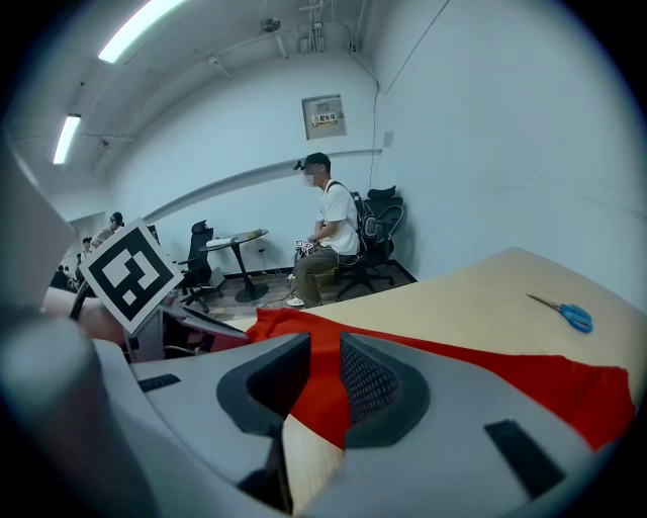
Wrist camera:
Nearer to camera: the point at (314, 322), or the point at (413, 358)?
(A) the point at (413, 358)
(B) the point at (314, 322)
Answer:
A
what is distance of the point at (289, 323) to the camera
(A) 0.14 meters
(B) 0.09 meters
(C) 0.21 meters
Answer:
C
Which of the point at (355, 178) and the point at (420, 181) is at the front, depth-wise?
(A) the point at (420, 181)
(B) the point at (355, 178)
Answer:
A
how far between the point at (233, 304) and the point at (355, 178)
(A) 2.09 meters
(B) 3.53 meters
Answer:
A
